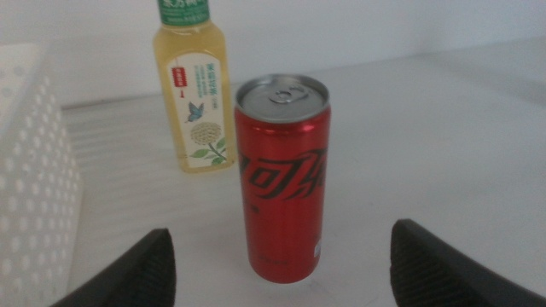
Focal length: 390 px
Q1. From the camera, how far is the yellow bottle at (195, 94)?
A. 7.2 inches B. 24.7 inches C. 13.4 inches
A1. C

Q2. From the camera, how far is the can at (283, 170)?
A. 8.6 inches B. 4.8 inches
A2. A

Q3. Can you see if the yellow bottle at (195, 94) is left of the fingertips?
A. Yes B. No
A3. A

